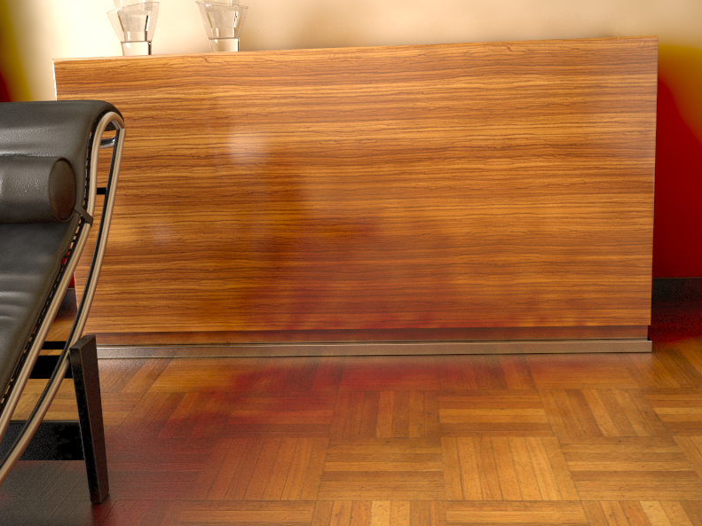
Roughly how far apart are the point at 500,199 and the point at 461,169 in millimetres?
138

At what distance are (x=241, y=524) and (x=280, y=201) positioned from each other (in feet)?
3.15

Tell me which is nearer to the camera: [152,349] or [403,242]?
[403,242]

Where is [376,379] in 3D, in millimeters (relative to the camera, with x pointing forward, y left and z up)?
(2181, -71, -316)

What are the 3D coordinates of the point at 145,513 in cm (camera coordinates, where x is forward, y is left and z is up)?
(160, 41, -49)

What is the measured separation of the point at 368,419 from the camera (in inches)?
76.9

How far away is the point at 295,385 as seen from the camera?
216 cm

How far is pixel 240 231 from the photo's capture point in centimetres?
227

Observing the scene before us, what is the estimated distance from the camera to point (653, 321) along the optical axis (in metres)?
2.53

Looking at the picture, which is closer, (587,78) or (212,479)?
(212,479)

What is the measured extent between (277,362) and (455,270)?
58cm

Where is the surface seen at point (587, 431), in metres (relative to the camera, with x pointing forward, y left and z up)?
(1.85, -0.55, -0.39)

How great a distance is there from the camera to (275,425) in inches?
76.5

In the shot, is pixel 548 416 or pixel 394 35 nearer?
pixel 548 416

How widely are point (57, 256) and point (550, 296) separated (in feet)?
4.44

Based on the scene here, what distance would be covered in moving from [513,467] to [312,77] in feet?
3.71

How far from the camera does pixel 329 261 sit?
7.45 feet

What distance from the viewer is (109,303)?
236 cm

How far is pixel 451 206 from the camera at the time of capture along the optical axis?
7.23 feet

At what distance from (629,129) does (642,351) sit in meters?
0.65

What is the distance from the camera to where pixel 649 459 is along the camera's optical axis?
67.4 inches

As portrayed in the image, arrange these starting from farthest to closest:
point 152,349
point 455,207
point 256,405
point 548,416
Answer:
point 152,349 → point 455,207 → point 256,405 → point 548,416

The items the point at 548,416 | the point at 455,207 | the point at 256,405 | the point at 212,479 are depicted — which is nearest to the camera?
the point at 212,479
